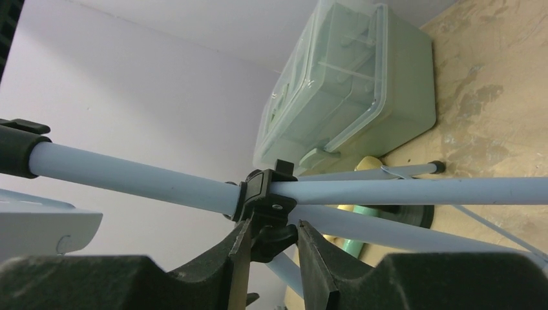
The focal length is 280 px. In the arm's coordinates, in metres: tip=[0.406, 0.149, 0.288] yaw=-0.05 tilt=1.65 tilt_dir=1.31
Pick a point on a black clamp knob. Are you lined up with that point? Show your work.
Black clamp knob: at (274, 242)
Going straight down, the gripper lands at: (291, 232)
Gap right in the image ≈ -0.011 m
Gap up in the image ≈ 0.000 m
Image right, in the arm's axes = (cos(yaw), sin(yaw)) = (cos(-0.05), sin(-0.05)) = (0.999, -0.050)
Image up, in the arm's axes = (-sin(yaw), cos(yaw)) = (0.050, 0.999)
Move = gap right × image right + gap up × image up = -0.011 × (0.999, -0.050) + 0.000 × (0.050, 0.999) = (-0.011, 0.001) m
Goal = tip + move = (0.406, 0.149) + (-0.011, 0.001) = (0.395, 0.150) m
Distance to move = √((-0.011)² + 0.001²) = 0.011 m
Lined up (within 0.02 m)? 0.011 < 0.02, so yes
